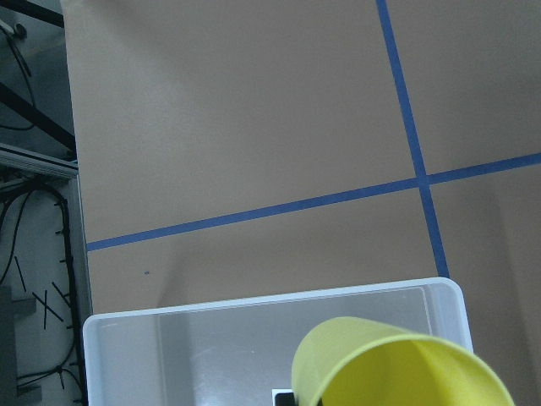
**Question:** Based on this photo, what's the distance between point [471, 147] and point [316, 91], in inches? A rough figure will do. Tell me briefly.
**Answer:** The estimated distance from point [316, 91] to point [471, 147] is 7 inches.

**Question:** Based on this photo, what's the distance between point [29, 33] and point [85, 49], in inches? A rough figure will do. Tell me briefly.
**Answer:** The estimated distance from point [85, 49] to point [29, 33] is 57 inches.

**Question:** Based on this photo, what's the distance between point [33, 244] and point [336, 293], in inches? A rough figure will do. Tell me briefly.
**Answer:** The estimated distance from point [336, 293] to point [33, 244] is 54 inches.

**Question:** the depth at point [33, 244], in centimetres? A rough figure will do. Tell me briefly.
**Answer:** Relative to the camera, point [33, 244] sits at a depth of 137 centimetres.

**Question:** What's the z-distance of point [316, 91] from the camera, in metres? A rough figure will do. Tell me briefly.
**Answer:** From where the picture was taken, point [316, 91] is about 0.43 metres away.

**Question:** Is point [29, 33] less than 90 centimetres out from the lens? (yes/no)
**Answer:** No

